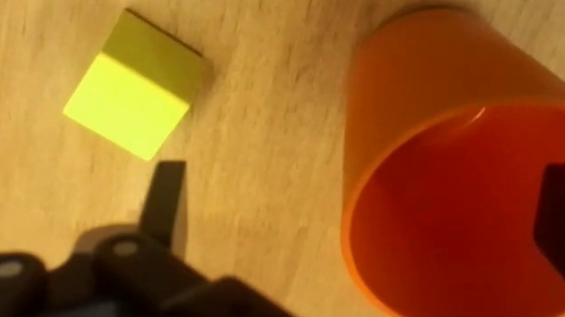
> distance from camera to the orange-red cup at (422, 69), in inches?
6.9 inches
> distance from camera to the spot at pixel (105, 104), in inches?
8.2 inches
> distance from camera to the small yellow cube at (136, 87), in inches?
8.1 inches
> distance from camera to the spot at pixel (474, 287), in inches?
7.8 inches
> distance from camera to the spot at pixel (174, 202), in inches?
5.3 inches
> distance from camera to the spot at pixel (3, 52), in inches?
9.0 inches
